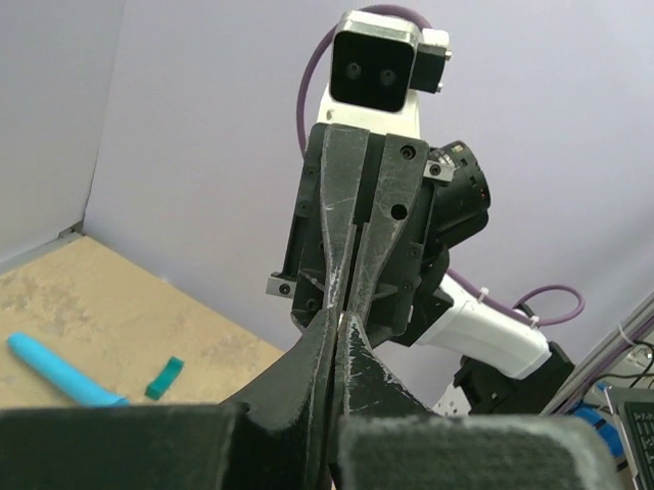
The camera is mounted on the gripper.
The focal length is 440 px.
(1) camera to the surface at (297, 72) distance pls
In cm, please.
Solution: Approximately 75.1 cm.
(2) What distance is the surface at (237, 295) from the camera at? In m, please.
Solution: Looks like 0.974 m.
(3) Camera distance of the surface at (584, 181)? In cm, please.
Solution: 65.1 cm, roughly.
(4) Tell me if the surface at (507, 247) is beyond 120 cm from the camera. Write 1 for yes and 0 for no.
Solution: 0
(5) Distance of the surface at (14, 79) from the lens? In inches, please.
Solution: It's 27.2 in away.
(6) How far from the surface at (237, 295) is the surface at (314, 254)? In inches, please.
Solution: About 30.7 in apart.
